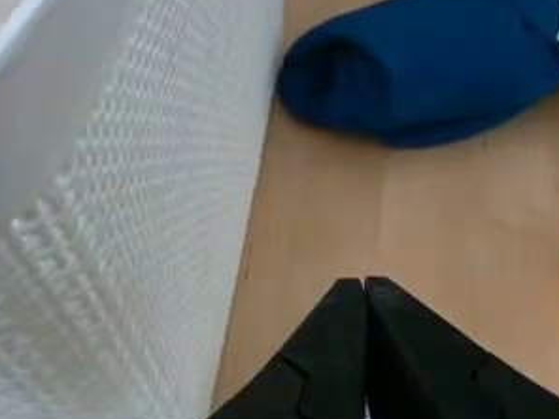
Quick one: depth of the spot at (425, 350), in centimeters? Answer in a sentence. The spot at (425, 350) is at a depth of 7.6 centimeters.
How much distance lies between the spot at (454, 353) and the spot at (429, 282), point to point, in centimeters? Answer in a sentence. The straight-line distance between the spot at (454, 353) and the spot at (429, 282) is 24.2 centimeters.
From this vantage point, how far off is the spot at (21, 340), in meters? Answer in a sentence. The distance between the lens and the spot at (21, 340) is 0.116 meters.
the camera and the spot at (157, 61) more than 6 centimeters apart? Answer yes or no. yes
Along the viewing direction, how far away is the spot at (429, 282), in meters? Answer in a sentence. The camera is separated from the spot at (429, 282) by 0.309 meters.
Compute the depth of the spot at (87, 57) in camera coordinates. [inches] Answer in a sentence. The z-distance from the camera to the spot at (87, 57) is 4.2 inches.
